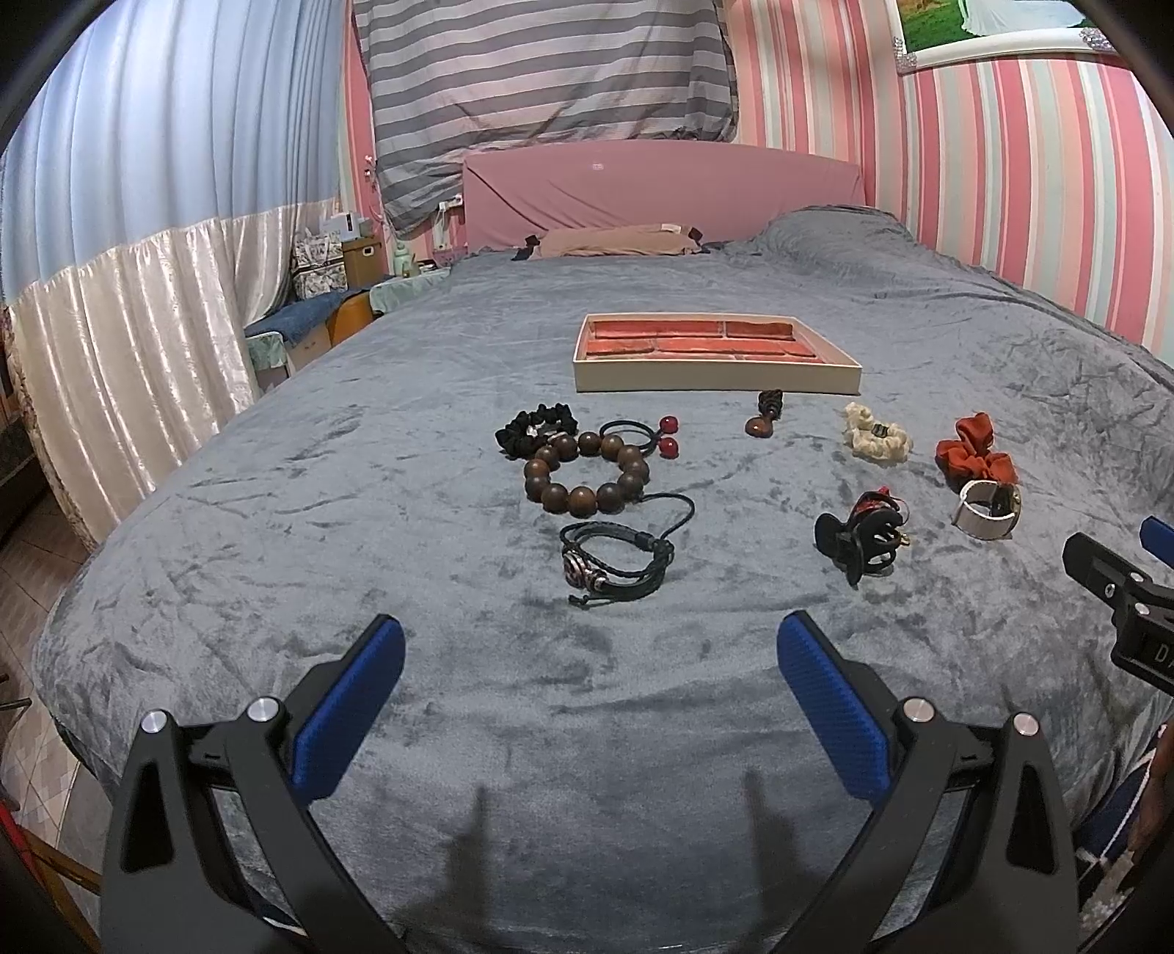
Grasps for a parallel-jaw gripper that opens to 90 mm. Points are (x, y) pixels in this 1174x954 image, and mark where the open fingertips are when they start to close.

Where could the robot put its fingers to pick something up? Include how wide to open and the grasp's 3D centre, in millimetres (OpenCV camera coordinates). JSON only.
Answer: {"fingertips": [[801, 518], [909, 563]], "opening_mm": 80, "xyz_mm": [168, 37, 247]}

